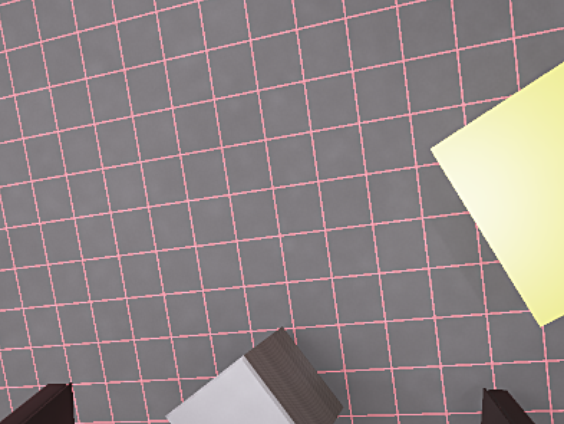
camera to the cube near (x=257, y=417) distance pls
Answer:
About 0.141 m.
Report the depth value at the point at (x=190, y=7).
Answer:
About 0.172 m.
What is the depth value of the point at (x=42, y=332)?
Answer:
About 0.200 m.
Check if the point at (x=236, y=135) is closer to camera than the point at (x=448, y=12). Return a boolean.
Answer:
False
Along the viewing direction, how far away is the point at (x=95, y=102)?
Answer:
About 0.185 m.
